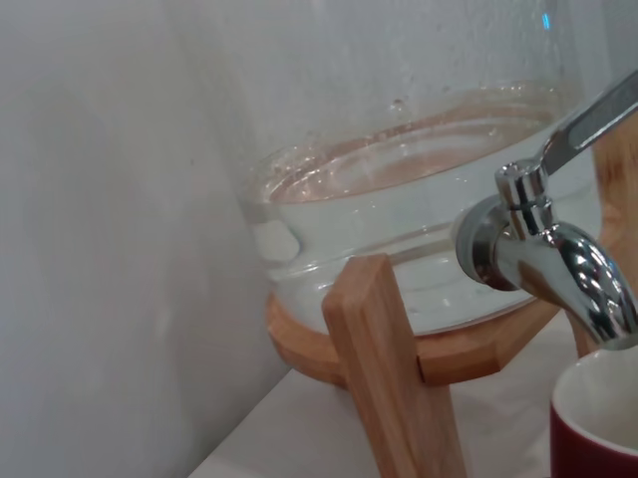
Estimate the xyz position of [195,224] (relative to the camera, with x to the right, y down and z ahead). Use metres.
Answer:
(-0.071, -0.011, 0.372)

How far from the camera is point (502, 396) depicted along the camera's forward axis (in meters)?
0.332

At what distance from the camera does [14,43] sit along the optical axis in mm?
283

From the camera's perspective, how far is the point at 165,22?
1.161ft

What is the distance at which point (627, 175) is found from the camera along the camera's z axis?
27.2 centimetres

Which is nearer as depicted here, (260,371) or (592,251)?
(592,251)

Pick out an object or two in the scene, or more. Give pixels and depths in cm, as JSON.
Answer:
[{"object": "faucet", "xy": [552, 254], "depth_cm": 17.6}]

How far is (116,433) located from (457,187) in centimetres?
23.4

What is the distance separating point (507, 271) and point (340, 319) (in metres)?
0.056

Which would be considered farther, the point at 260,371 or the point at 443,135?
the point at 260,371

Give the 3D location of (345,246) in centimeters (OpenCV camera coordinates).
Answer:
(1.2, 0.2, 21.8)

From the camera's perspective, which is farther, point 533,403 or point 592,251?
point 533,403

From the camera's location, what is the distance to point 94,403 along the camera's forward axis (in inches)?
12.53

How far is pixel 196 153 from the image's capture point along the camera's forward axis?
1.221 feet

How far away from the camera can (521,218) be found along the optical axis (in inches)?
6.98

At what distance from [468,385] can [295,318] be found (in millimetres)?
143

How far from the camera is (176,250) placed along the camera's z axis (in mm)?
361
